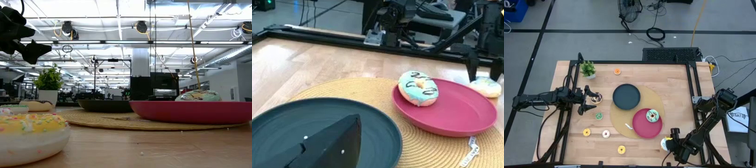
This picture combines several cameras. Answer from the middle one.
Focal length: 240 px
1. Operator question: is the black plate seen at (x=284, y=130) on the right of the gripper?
no
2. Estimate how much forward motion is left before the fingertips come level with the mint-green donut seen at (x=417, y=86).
32.0 cm
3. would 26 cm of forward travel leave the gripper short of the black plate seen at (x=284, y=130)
no
